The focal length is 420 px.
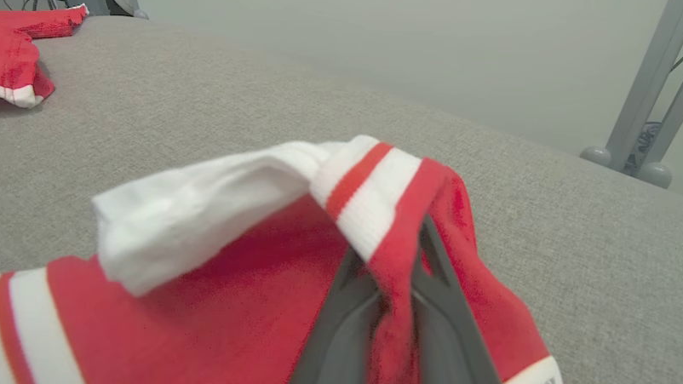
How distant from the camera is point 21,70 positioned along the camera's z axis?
0.31 meters

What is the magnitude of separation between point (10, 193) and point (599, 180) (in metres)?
0.35

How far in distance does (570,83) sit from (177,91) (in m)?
0.45

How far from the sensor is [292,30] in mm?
716

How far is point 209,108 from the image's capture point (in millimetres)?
316

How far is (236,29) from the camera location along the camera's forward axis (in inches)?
31.07

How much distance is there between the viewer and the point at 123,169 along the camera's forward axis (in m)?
0.25

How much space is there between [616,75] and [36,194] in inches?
22.03

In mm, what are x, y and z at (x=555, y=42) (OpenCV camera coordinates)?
(264, -185, 488)

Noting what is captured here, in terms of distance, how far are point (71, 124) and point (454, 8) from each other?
455 millimetres

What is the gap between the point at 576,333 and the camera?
0.543 feet

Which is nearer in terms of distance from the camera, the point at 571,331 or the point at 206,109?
the point at 571,331

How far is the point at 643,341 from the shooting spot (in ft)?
0.53

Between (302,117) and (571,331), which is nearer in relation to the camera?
(571,331)

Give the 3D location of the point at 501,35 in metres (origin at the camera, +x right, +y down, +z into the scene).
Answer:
(0.207, -0.204, 0.522)

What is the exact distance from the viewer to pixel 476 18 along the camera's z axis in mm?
529

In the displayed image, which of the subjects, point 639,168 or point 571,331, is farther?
point 639,168

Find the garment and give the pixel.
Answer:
(185, 322)
